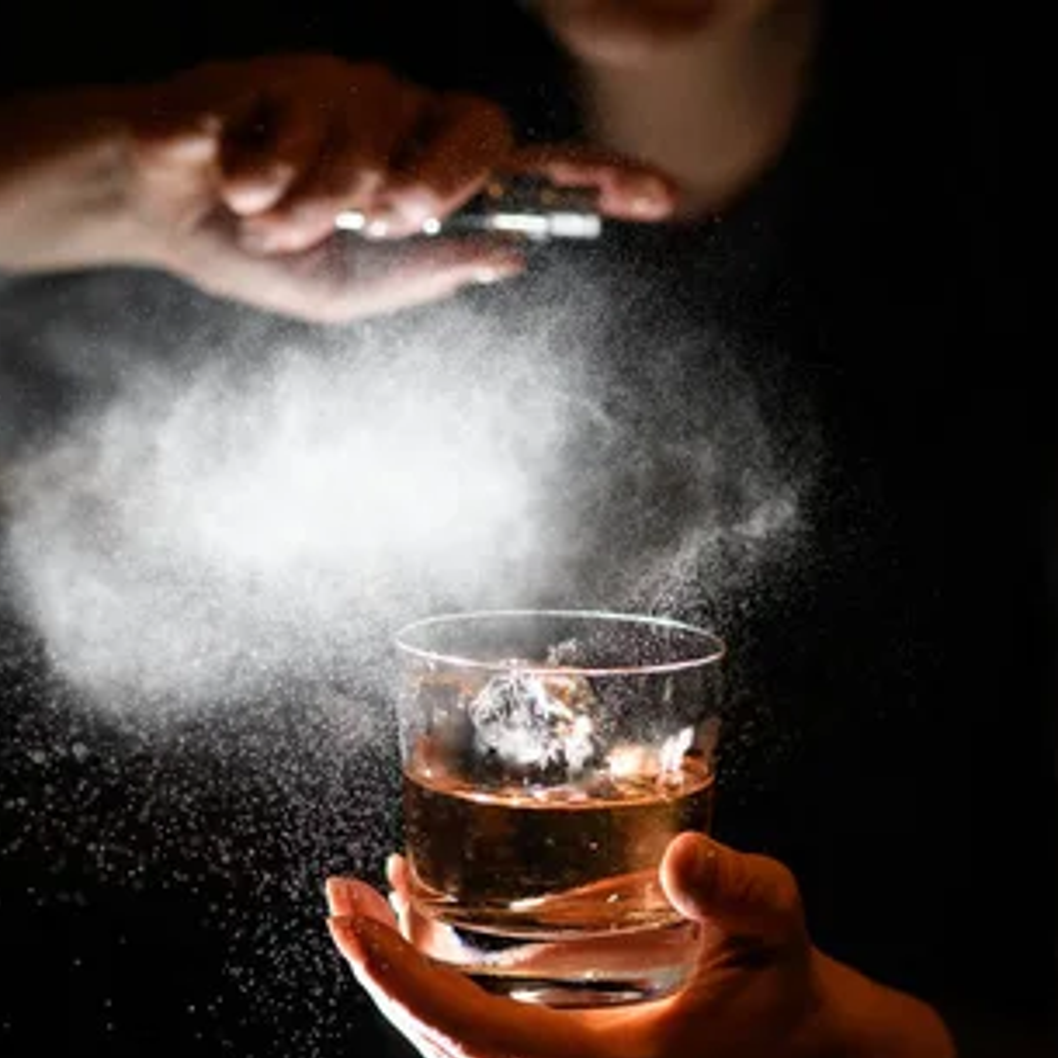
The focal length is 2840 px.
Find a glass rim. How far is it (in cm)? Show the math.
Location: (560, 615)
Opposite edges: (393, 636), (726, 643)
Size in the image = sqrt((726 - 393)**2 + (643 - 636)**2) = 333 px
Physical size ~ 8.3 cm
Depth = focal length * physical size / size in the image = 2840 * 8.3 / 333 = 70.8 cm
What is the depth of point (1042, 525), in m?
0.817
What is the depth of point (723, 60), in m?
0.727
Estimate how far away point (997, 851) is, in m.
0.862
